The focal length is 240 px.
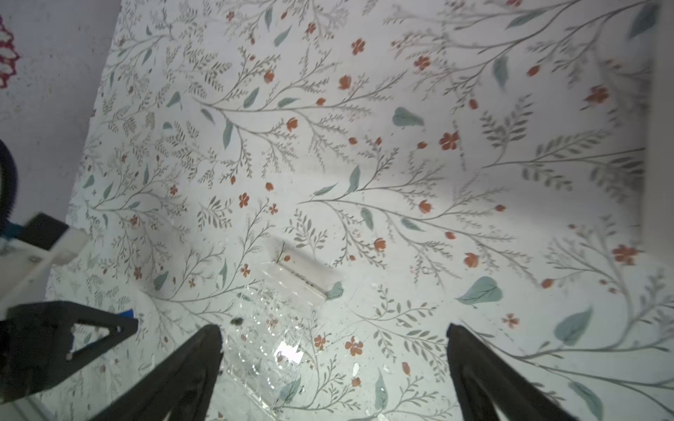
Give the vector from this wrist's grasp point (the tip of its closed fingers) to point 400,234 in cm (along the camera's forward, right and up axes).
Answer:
(12.8, 6.3, 2.3)

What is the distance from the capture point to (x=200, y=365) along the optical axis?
0.081 m

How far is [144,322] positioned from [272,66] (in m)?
0.370

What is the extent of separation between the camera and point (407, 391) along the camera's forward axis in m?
0.205

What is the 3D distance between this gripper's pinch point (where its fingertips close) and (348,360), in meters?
0.159

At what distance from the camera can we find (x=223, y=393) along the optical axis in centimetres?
26.9

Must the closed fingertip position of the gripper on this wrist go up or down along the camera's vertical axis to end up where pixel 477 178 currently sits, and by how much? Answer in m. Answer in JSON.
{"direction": "up", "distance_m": 0.072}

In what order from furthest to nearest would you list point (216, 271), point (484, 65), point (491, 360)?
point (216, 271)
point (484, 65)
point (491, 360)

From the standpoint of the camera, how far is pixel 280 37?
0.302m

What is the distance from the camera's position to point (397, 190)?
0.749 ft

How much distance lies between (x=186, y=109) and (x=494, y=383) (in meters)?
0.427

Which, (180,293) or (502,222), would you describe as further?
(180,293)

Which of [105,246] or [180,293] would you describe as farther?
[105,246]

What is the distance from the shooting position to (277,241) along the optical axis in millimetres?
269

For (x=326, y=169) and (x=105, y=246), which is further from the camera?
(x=105, y=246)

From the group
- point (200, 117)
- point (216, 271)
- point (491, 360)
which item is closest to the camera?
point (491, 360)

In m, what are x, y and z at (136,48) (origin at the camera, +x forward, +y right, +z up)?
(0.415, -0.351, 0.258)

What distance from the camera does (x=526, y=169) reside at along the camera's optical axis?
0.194 metres

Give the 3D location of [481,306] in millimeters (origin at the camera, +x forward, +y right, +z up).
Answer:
(194, 120, -79)

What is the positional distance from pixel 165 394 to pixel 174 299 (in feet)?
1.004

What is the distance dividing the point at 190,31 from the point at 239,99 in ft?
0.541

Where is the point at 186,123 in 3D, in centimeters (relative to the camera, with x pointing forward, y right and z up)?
(34.5, -21.6, 11.0)

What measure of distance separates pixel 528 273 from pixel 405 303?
98 mm

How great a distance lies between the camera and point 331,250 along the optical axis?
245 mm

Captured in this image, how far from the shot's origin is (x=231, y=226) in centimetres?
29.4

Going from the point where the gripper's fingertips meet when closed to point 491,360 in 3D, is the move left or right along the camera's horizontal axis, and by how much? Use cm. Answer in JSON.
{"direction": "right", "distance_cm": 4.9}

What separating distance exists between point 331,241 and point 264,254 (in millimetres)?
85
